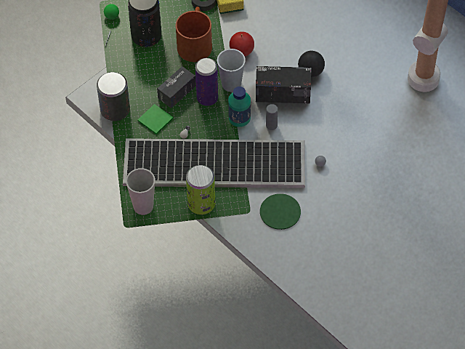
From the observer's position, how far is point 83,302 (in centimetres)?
425.4

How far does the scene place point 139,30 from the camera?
3796mm

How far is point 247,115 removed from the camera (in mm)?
3695

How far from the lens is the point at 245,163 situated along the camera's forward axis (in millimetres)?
3649

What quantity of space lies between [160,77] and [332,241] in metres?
0.63

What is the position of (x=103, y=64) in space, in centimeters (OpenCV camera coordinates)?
(-39.8, -34.0, 469.8)

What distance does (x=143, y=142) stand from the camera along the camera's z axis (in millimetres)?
3682

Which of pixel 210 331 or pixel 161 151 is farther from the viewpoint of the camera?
pixel 210 331

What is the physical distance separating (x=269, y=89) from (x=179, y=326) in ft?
2.74

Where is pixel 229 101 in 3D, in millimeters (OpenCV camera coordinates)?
(-8, -176, 3669)

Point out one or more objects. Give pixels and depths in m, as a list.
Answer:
- coaster (280,211): 3.588 m
- can (113,96): 3.646 m

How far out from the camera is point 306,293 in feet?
11.40

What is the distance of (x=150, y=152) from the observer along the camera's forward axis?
3666mm

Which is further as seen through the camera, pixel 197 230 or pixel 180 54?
pixel 197 230

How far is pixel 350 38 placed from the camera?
3867 mm

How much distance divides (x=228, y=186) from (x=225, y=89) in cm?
28.5

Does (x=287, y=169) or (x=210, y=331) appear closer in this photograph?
(x=287, y=169)

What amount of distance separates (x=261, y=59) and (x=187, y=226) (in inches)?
28.79
